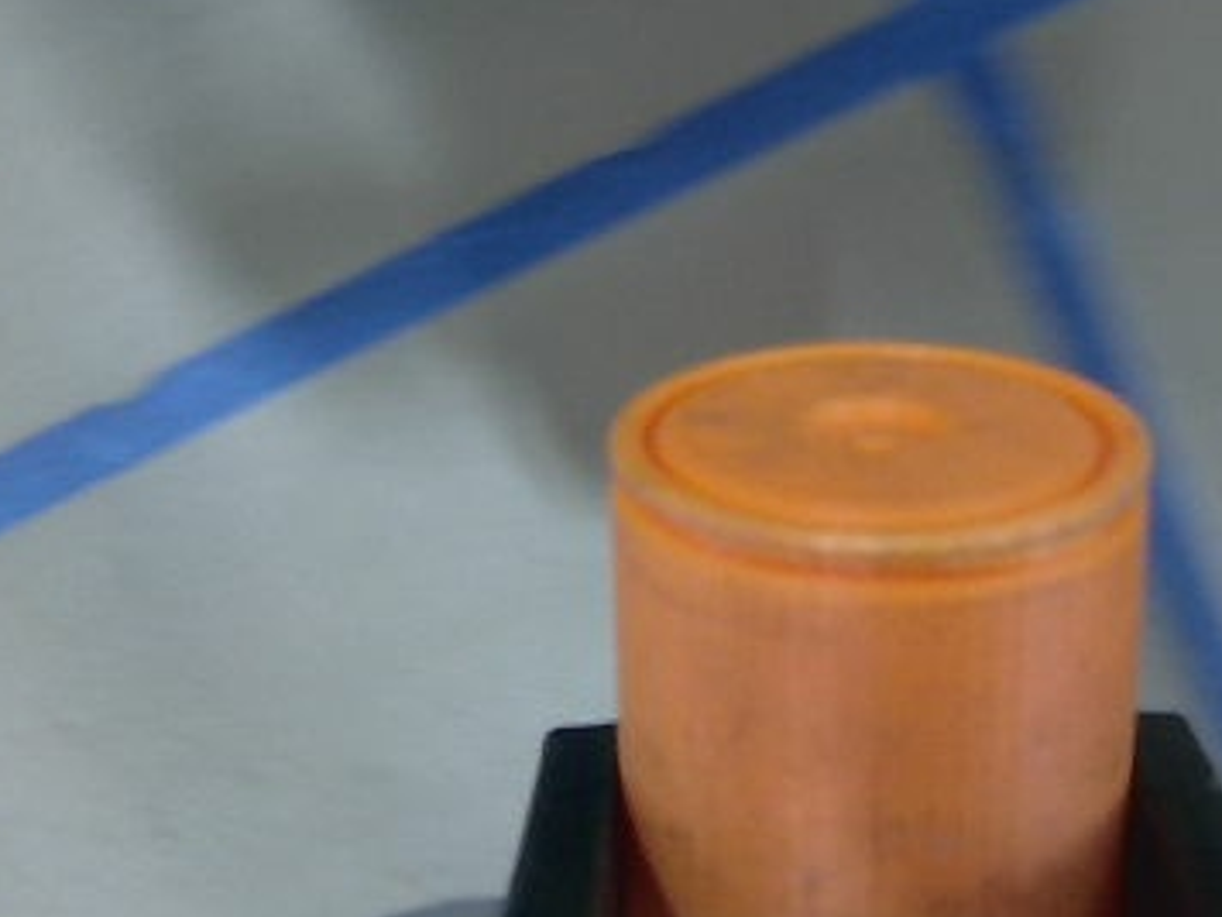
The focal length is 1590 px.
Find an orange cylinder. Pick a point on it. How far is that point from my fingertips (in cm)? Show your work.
Where the fingertips would meet: pixel (860, 811), depth ~ 16.0 cm
Orange cylinder: pixel (877, 540), depth ~ 12.6 cm
Forward = object depth - fingertip depth = 12.6 - 16.0 = -3.4 cm
Right of the fingertips ~ -0.1 cm
Down from the fingertips ~ -3.4 cm
Straight-line distance = sqrt(forward**2 + right**2 + down**2) = sqrt((-3.4)**2 + (-0.1)**2 + (-3.4)**2) = 4.8 cm
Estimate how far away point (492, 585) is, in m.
0.23
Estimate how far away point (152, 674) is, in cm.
22.3
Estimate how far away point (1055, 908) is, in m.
0.14
